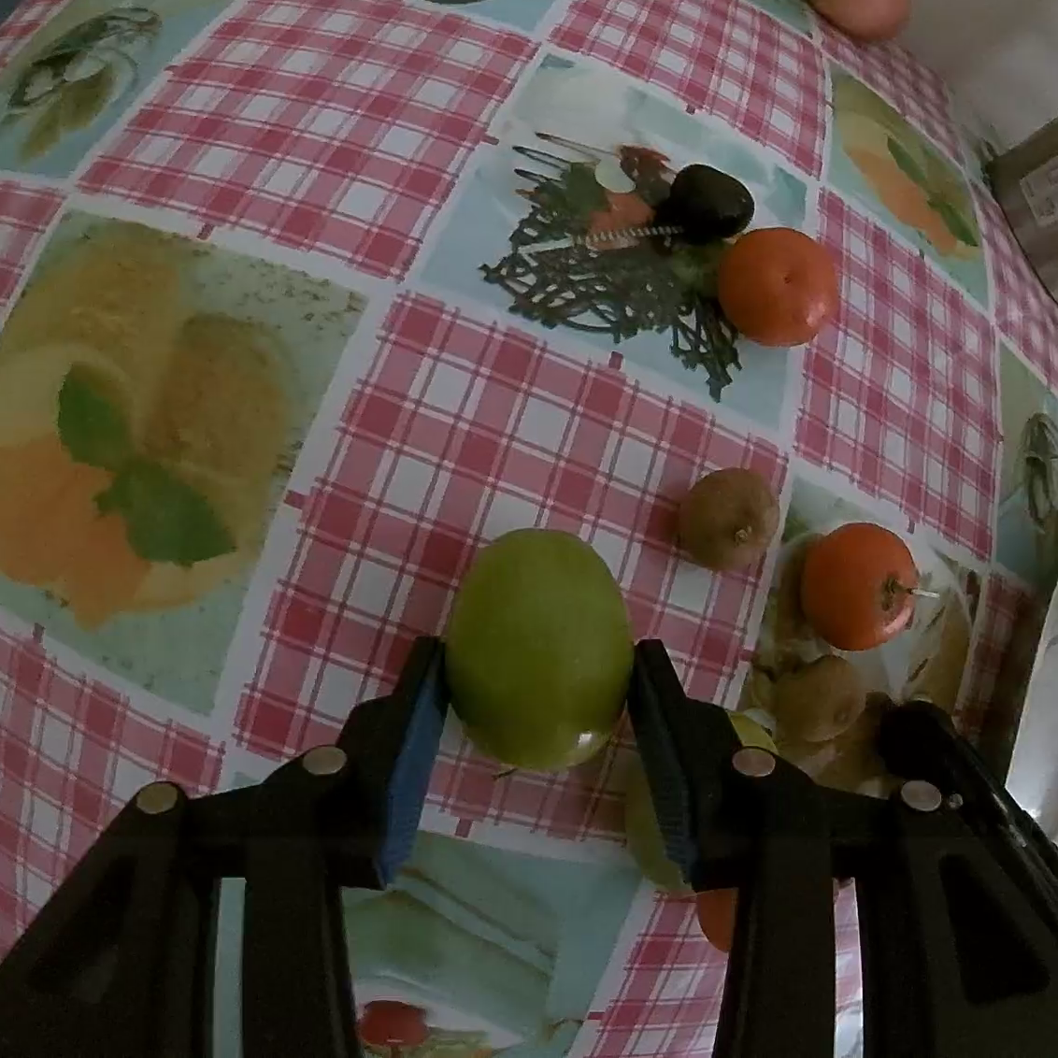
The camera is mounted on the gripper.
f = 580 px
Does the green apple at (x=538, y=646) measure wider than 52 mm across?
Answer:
No
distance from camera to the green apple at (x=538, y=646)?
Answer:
9.9 cm
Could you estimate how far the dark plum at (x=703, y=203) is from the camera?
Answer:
15.2 cm
